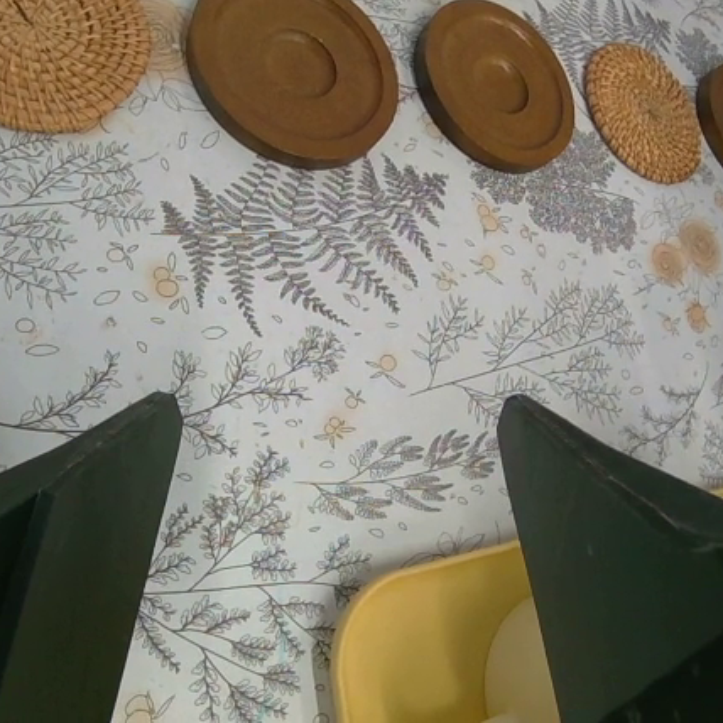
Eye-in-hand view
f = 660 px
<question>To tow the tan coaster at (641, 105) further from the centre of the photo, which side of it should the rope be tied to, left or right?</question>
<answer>right</answer>
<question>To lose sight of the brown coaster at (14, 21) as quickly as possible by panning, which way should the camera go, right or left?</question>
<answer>right</answer>
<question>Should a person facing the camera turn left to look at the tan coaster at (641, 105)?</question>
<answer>yes</answer>
